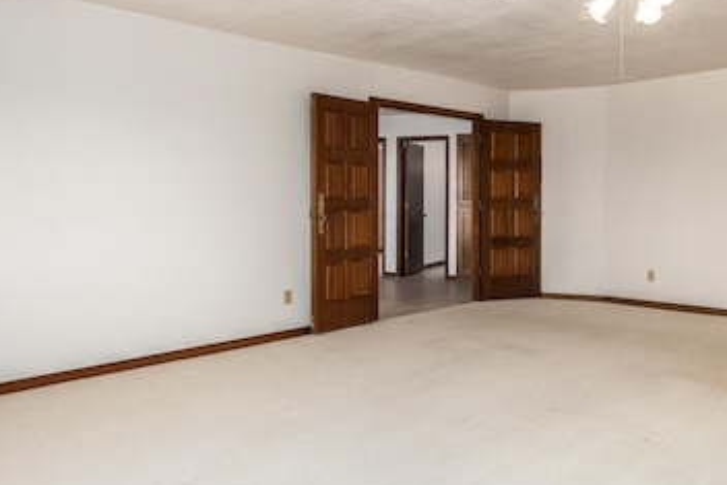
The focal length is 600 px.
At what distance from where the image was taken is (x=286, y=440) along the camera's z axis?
3162mm

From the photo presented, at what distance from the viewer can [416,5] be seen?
3.90m

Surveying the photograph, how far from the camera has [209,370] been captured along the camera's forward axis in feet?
14.8

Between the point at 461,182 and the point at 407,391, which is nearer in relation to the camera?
the point at 407,391

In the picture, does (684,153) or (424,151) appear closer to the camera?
(684,153)

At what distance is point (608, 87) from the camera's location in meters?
6.57

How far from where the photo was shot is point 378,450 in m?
2.97

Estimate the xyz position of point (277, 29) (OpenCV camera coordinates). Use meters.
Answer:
(-0.65, -1.67, 4.75)

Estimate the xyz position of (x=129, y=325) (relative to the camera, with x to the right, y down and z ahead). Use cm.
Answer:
(-163, 57, 465)

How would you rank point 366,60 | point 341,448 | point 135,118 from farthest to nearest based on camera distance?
point 366,60 > point 135,118 > point 341,448

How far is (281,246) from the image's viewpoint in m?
5.42

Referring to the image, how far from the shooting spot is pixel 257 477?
278 cm

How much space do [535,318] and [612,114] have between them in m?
2.62

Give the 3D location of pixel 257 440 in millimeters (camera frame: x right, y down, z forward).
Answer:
(-500, 969, 3188)

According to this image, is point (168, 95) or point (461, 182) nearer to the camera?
point (168, 95)

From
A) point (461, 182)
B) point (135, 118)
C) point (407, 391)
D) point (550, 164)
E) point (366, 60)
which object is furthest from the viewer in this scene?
point (461, 182)

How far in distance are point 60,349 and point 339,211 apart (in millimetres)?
2342

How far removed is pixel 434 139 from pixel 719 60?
4.22m

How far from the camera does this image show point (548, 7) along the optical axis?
3786 millimetres

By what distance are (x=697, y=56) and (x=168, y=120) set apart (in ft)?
15.0

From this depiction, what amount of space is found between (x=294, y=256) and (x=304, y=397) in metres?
1.90

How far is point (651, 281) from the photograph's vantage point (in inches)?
250

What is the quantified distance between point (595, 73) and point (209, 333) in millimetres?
4459
